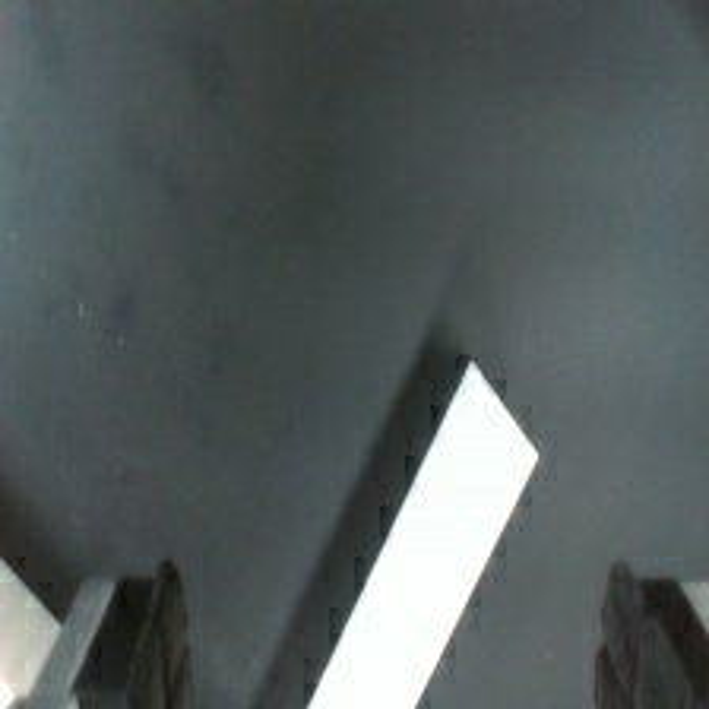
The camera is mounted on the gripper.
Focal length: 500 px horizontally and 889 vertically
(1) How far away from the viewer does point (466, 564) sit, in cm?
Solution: approx. 20.8 cm
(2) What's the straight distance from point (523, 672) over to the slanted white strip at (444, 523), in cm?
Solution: approx. 5.8 cm
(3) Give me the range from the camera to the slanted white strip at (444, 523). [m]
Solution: approx. 0.206 m
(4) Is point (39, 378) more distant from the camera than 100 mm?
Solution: yes
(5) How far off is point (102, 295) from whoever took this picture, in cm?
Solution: approx. 19.3 cm
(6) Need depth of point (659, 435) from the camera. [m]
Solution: approx. 0.213 m
